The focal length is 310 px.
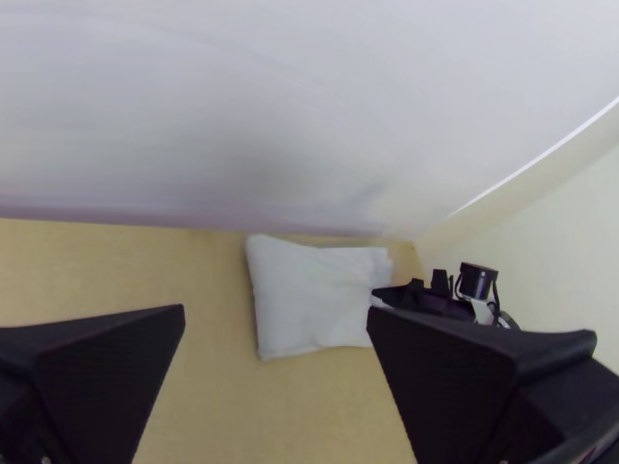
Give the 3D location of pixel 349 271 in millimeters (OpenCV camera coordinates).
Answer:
(77, 75, 589)

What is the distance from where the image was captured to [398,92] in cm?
40.0

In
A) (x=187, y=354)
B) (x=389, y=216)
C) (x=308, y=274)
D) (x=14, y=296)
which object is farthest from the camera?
(x=389, y=216)

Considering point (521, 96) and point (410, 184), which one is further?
point (410, 184)

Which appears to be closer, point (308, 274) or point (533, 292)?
point (308, 274)

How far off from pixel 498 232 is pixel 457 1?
1.711 metres

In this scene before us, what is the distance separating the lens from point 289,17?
0.820ft

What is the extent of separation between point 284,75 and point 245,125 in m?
0.091

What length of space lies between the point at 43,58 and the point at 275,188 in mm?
421

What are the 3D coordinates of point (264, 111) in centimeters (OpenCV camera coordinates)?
(-5.4, -15.3, 36.6)

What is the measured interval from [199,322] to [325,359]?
8.26 inches

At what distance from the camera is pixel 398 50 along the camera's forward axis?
325 mm

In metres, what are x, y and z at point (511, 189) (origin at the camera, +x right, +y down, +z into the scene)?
(0.742, -0.156, 0.947)

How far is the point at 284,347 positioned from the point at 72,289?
11.51 inches

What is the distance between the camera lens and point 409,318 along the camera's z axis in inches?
3.31

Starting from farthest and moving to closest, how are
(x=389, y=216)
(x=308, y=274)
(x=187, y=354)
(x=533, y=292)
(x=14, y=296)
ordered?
(x=533, y=292) → (x=389, y=216) → (x=308, y=274) → (x=187, y=354) → (x=14, y=296)

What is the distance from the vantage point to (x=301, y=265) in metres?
0.513

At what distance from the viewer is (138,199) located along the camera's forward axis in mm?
431

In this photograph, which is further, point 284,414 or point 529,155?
point 529,155

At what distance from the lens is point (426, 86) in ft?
1.304

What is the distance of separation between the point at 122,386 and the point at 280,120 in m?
0.381

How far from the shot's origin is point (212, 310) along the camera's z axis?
0.373 m

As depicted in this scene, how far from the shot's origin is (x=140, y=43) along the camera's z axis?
220 mm
